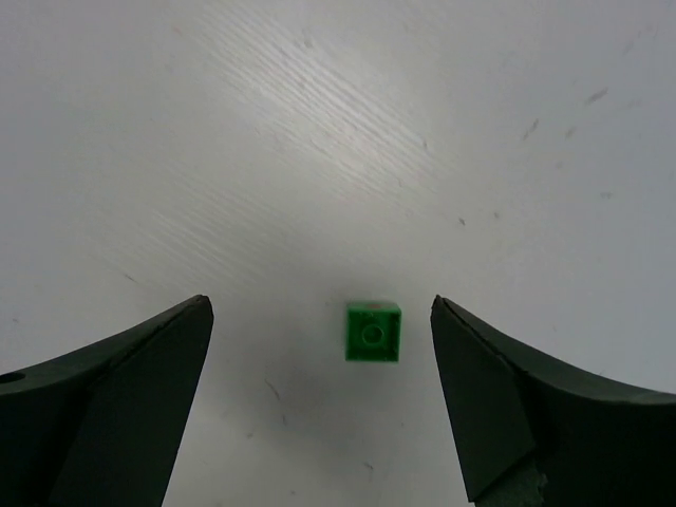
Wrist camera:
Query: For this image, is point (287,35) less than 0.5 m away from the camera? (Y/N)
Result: Y
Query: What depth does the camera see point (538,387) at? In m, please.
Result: 0.073 m or so.
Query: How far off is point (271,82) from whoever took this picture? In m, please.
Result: The depth is 0.241 m.
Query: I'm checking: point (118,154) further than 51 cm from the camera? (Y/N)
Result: N
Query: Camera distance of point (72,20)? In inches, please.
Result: 9.1 in, roughly.
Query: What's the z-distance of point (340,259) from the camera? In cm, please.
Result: It's about 25.7 cm away.
